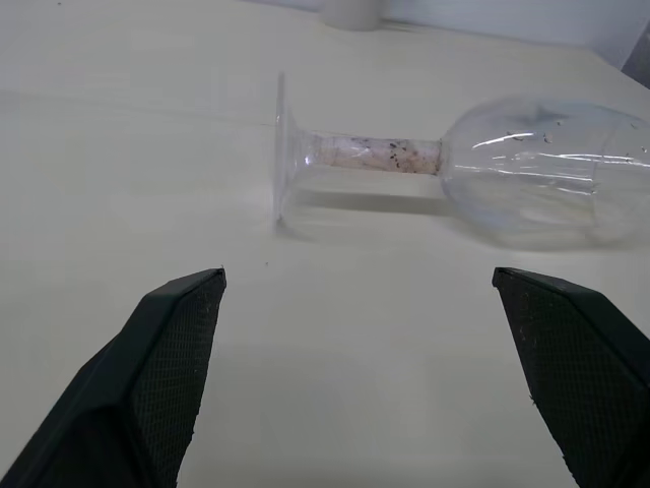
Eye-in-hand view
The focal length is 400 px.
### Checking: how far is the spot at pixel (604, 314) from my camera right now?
7.0cm.

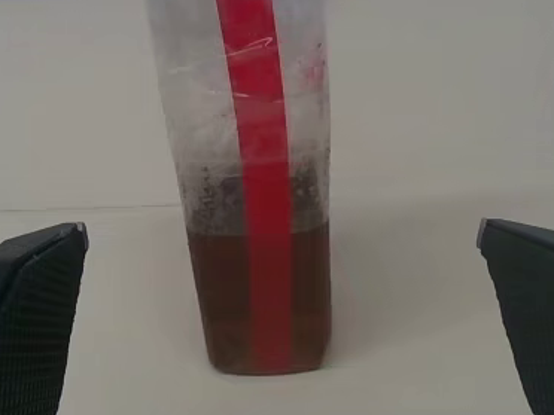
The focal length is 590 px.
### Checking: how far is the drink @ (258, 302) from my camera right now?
17.8cm.

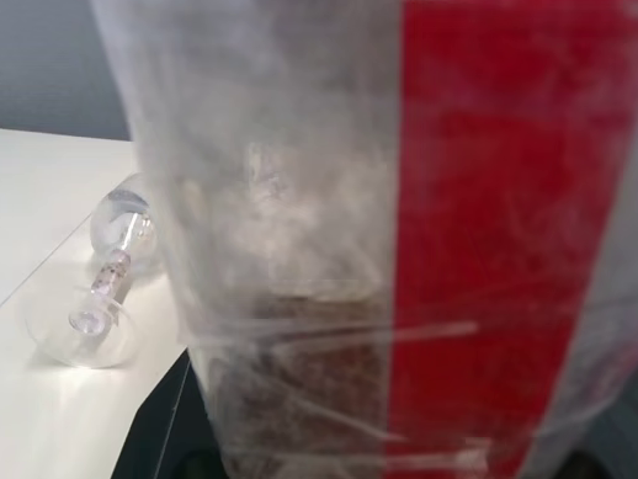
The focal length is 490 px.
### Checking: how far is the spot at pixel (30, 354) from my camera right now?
30.2cm.

